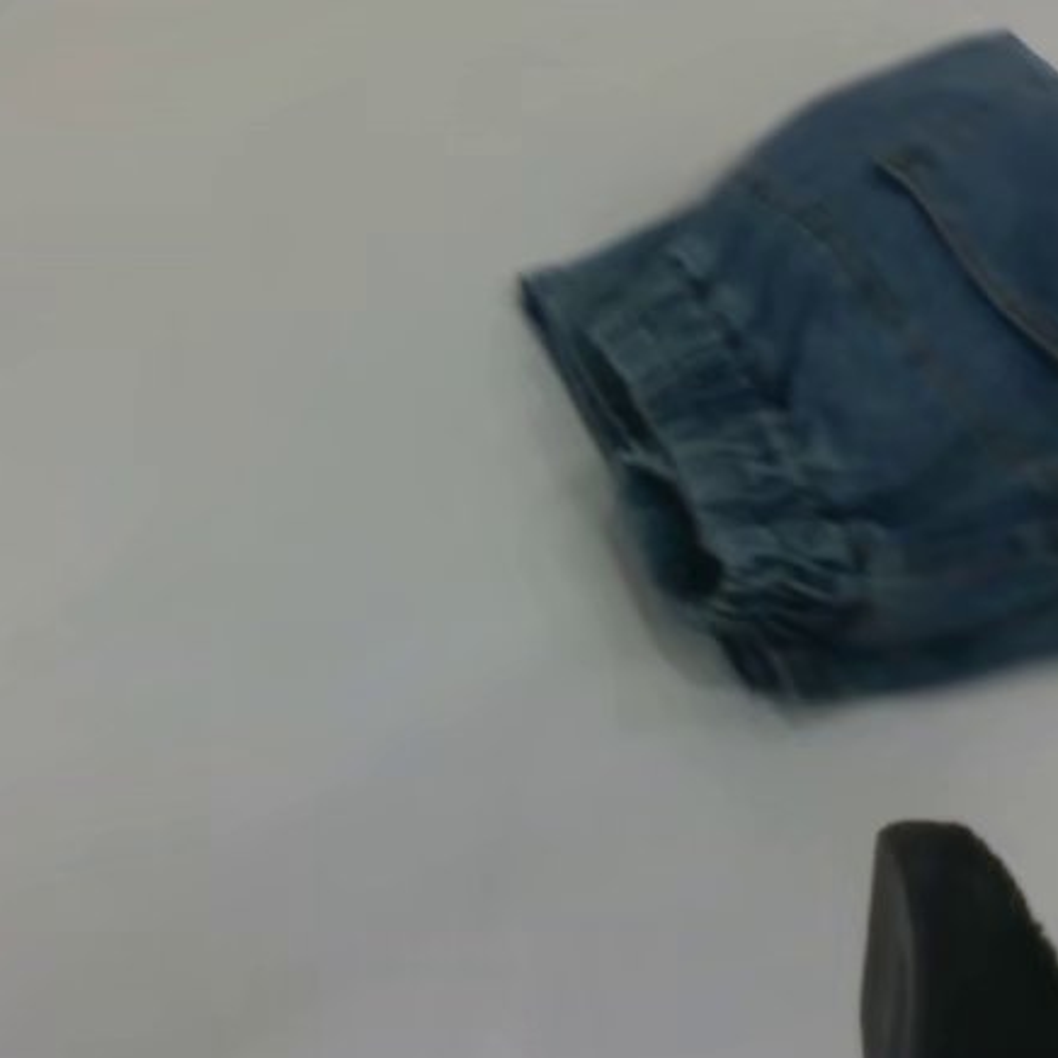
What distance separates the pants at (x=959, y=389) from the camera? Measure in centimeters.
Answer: About 51.0 centimeters
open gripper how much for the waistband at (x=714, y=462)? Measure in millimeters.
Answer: About 58 millimeters
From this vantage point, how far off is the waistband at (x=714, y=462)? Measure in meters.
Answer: About 0.487 meters
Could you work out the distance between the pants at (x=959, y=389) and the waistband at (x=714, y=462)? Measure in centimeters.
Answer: About 9.3 centimeters
